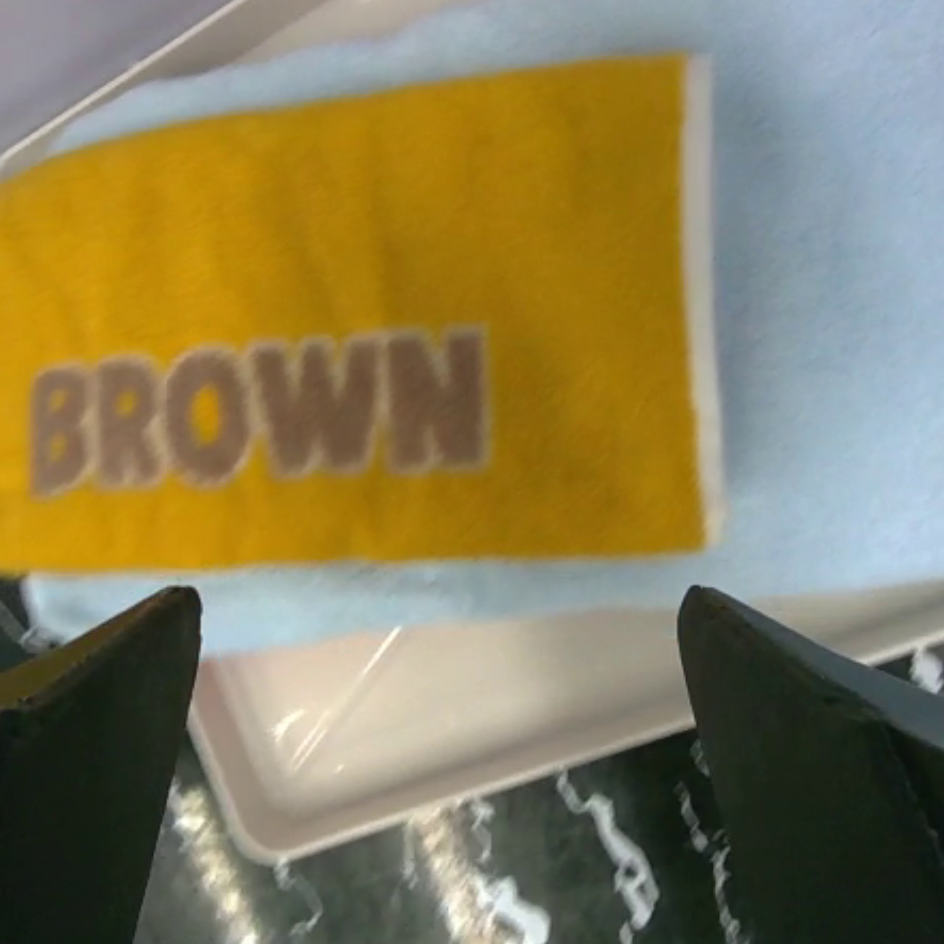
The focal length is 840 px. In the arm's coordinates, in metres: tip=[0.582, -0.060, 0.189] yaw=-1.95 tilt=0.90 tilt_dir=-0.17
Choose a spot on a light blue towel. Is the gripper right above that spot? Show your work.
Light blue towel: pixel (889, 107)
Going straight down, the gripper lands at: (530, 566)
Offset right in the picture ≈ 0.093 m
Offset up in the picture ≈ 0.115 m
Picture right, in the arm's axes = (cos(yaw), sin(yaw)) = (cos(-1.95), sin(-1.95)) = (-0.370, -0.929)
Picture up, in the arm's axes = (-sin(yaw), cos(yaw)) = (0.929, -0.370)
Move = offset right * picture right + offset up * picture up = 0.093 * (-0.370, -0.929) + 0.115 * (0.929, -0.370) = (0.072, -0.129) m
Goal = tip + move = (0.582, -0.060) + (0.072, -0.129) = (0.654, -0.189) m
Distance to move = sqrt(0.072^2 + (-0.129)^2) = 0.148 m
Lined up (within 0.02 m)? 0.148 >= 0.02, so no
